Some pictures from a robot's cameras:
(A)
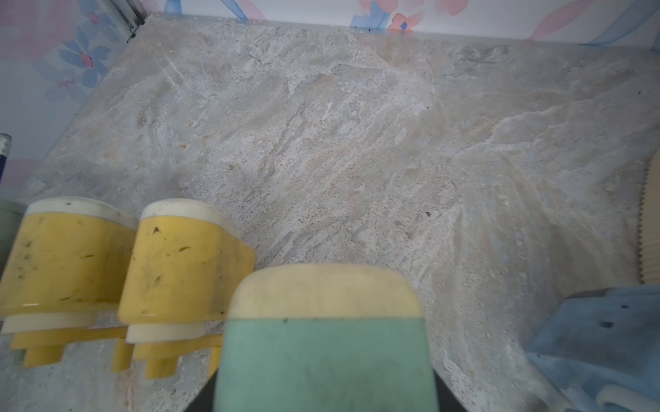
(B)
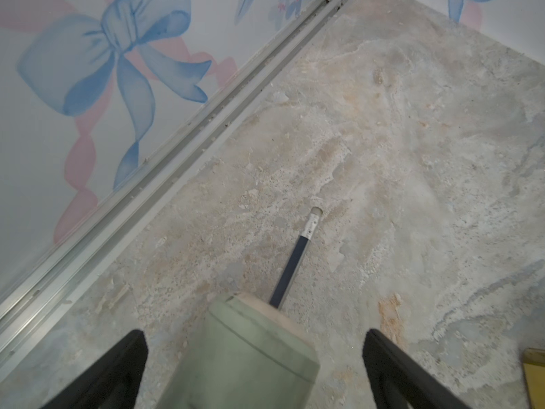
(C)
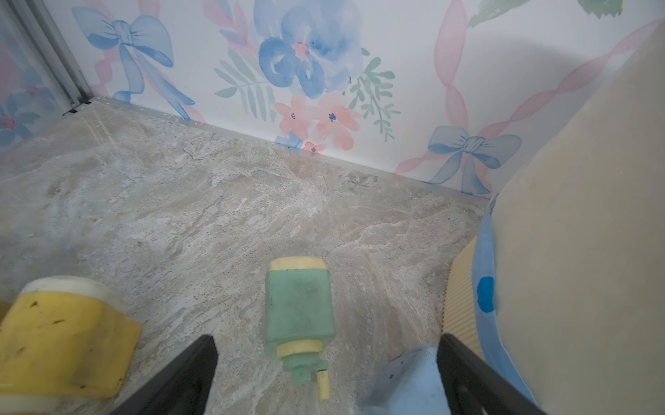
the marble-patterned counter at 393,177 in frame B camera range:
229mm
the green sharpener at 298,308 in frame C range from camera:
178mm
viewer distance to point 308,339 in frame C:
170mm
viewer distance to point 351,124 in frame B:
247mm
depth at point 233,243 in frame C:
285mm
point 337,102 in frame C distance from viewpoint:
372mm
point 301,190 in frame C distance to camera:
358mm
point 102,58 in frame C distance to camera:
375mm
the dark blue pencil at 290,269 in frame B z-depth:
183mm
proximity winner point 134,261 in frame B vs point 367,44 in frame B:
point 134,261 in frame B
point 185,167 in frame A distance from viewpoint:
242mm
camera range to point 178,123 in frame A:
265mm
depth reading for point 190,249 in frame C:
270mm
